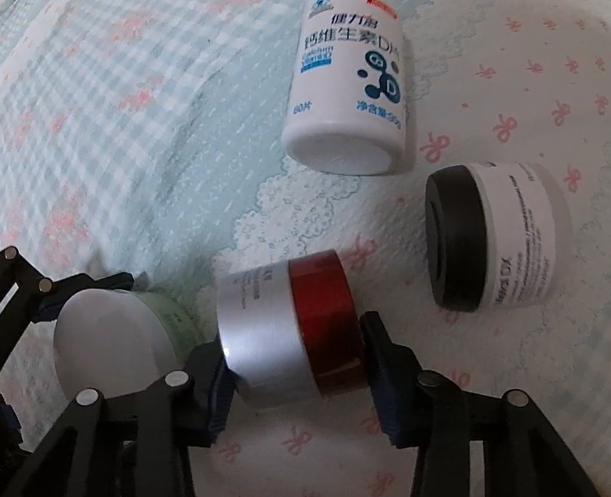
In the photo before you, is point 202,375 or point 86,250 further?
point 86,250

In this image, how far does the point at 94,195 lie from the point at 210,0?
0.529ft

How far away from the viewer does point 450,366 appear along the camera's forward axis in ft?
0.41

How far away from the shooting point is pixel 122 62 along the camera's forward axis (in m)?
0.17

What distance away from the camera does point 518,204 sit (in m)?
0.08

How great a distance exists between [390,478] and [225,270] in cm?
13.6

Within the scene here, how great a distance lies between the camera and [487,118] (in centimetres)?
12.5

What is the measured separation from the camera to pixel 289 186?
14.2cm

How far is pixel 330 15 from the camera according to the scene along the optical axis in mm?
103

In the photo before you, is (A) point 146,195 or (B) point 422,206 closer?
(B) point 422,206

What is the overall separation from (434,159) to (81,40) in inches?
12.89

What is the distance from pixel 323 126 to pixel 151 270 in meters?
0.12

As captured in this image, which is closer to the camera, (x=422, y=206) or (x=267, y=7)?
(x=422, y=206)

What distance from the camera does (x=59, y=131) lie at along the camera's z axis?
7.10 inches

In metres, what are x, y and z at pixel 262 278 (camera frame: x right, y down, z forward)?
(-0.014, 0.010, 0.102)

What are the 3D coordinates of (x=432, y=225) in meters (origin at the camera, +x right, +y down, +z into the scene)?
(0.049, -0.009, 0.113)

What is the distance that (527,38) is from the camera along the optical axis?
121mm
